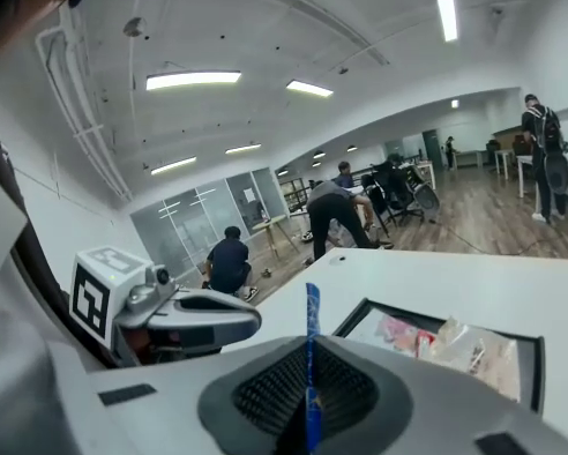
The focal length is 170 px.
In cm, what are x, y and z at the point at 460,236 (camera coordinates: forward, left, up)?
(143.0, -203.8, -3.5)

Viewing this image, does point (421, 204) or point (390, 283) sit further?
point (421, 204)

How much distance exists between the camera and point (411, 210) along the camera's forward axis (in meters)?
2.408

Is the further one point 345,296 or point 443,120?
point 443,120

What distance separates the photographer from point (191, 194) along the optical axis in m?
4.958

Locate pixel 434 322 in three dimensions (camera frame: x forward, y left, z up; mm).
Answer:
(142, -179, -112)

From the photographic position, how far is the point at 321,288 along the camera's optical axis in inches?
17.65

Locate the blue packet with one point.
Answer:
[309,326]

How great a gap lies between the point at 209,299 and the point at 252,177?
6064mm

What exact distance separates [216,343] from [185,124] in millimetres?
4814

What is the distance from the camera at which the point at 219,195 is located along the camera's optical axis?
540.7 centimetres

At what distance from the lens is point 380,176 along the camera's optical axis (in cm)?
225.6

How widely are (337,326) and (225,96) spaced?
172.43 inches

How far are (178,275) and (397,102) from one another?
6.781 metres

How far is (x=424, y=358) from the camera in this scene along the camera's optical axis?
107mm

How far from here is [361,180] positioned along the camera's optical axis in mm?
2374

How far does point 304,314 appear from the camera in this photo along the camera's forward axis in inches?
14.62

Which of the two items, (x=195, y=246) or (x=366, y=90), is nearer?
(x=366, y=90)
